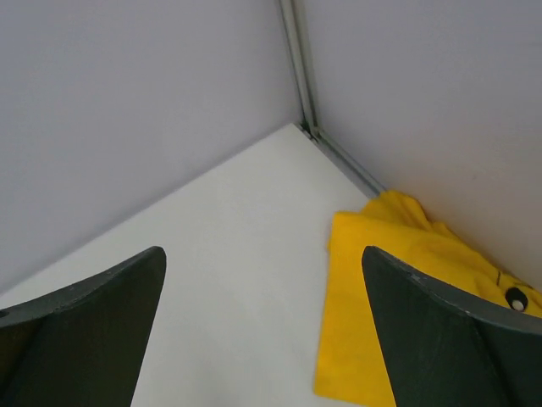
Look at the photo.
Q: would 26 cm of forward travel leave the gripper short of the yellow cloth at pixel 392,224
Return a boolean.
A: False
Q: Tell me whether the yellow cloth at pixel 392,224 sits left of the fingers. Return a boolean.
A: False
